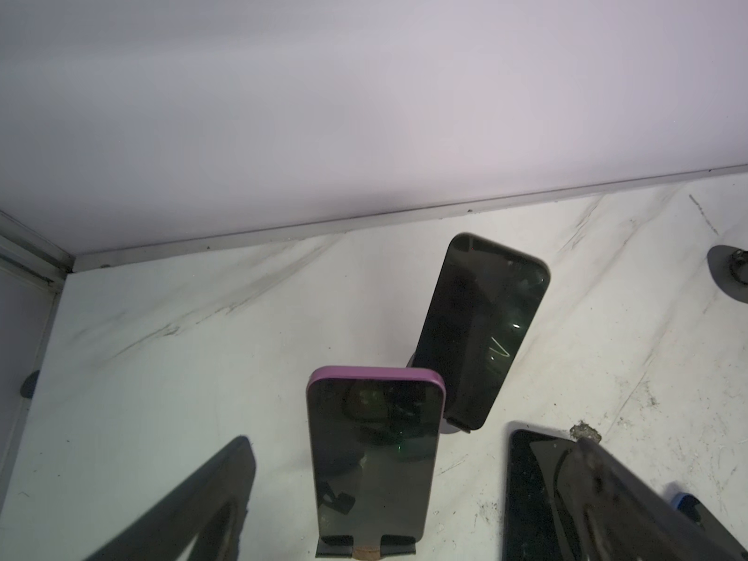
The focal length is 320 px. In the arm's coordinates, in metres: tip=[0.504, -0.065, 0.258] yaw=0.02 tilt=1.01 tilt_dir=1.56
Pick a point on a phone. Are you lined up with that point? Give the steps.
Phone: at (493, 281)
Going straight down, the gripper lands at: (405, 469)
Offset right in the picture: about 0.060 m
Offset up in the picture: about 0.105 m
Picture right, in the arm's axes = (cos(yaw), sin(yaw)) = (cos(0.02), sin(0.02)) = (1.000, 0.020)
Picture up, in the arm's axes = (-sin(yaw), cos(yaw)) = (-0.020, 1.000)
Move = offset right * picture right + offset up * picture up = 0.060 * (1.000, 0.020) + 0.105 * (-0.020, 1.000) = (0.058, 0.106) m
New position = tip + move = (0.504, -0.065) + (0.058, 0.106) = (0.562, 0.041) m
Length of the move = sqrt(0.058^2 + 0.106^2) = 0.121 m
Lined up (within 0.02 m)? 0.121 >= 0.02, so no
